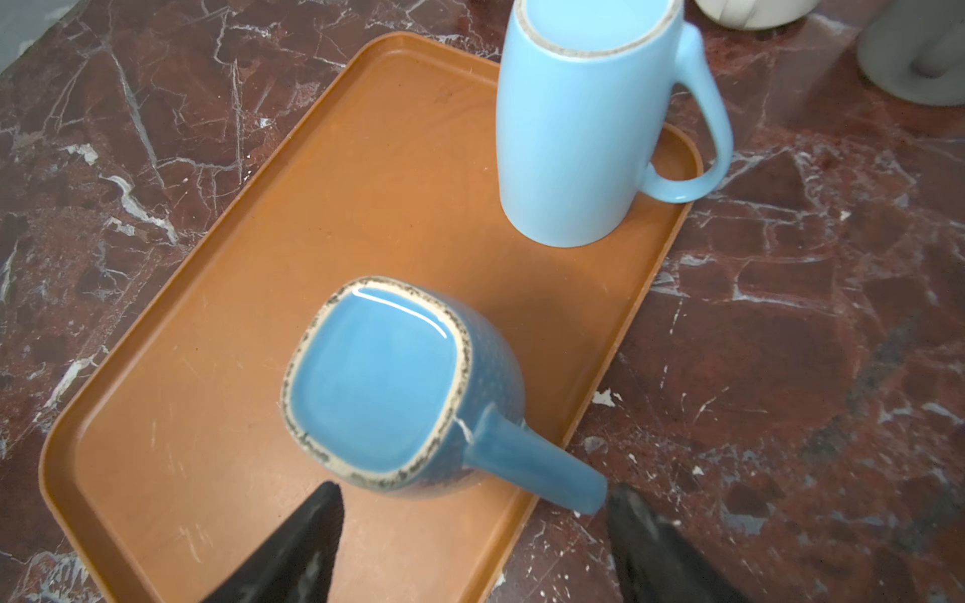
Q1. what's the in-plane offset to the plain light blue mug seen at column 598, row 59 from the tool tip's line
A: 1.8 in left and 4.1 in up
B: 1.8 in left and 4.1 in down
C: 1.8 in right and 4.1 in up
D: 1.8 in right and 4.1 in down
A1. C

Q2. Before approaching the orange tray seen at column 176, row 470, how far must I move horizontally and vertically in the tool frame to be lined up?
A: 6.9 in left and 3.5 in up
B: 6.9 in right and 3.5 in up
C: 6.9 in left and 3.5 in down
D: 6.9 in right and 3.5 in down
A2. C

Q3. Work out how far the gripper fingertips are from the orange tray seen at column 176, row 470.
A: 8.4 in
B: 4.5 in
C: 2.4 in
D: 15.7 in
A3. A

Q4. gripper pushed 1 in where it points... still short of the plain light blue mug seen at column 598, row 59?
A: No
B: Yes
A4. B

